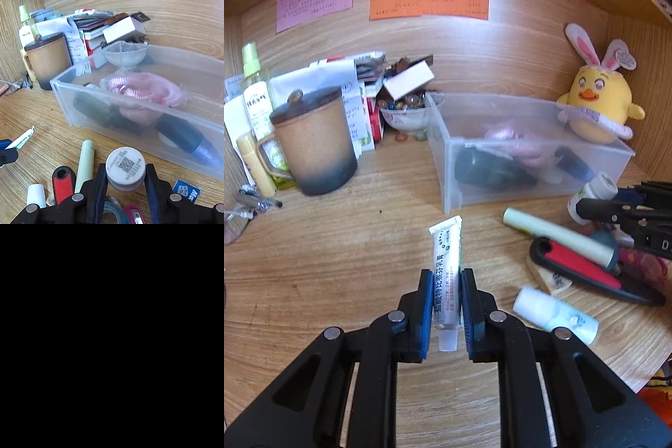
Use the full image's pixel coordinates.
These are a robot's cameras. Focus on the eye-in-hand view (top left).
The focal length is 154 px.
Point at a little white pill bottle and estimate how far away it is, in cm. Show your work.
Position in the image: (126, 168)
Edges: (106, 169), (145, 169)
Size in the image = 145 - 106 = 39 px
True size ~ 2.6 cm
Distance from the camera = focal length * true size / size in the image = 154 * 2.6 / 39 = 10.3 cm
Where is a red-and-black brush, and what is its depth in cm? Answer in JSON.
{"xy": [62, 185], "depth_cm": 13.3}
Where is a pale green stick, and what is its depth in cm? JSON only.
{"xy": [84, 165], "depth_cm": 14.9}
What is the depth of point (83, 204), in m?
0.072
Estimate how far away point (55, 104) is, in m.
0.269
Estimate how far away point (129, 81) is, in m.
0.175
